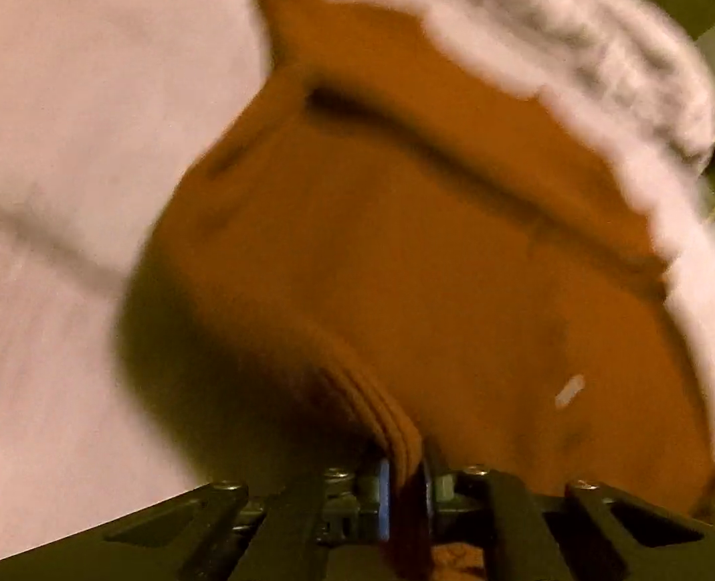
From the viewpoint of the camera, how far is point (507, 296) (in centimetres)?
31.0

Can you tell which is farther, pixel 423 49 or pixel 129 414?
pixel 423 49

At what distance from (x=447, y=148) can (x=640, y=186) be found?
0.455 meters

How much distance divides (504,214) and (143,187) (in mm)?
248

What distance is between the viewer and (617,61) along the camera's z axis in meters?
0.726

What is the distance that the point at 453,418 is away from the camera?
23.9 centimetres

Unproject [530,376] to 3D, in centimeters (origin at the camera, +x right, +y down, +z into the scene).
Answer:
(10.3, 5.1, 28.3)

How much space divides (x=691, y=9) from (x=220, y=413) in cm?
412.3

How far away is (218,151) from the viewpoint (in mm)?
241

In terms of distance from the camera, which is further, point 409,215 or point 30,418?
point 409,215

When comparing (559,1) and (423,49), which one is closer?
(423,49)

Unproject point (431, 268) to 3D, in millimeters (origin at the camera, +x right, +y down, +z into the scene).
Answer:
(42, -13, 284)

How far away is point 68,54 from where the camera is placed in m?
0.235

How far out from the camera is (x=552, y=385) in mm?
289

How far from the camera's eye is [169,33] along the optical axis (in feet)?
0.945

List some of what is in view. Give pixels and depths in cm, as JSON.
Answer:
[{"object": "rust-brown knitted cardigan", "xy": [413, 261], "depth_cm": 27.8}]

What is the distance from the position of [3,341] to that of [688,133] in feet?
3.561

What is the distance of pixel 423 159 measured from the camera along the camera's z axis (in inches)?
13.01
